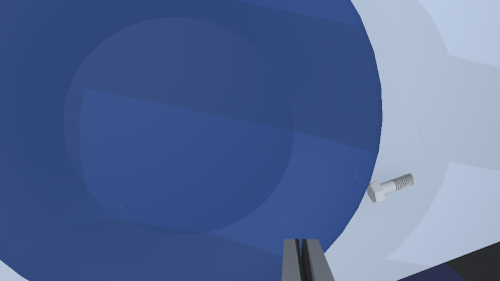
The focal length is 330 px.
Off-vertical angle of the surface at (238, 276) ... 64°
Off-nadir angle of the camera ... 18°
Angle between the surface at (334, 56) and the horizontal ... 26°
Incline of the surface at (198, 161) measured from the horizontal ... 0°
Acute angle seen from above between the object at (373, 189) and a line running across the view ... 16°
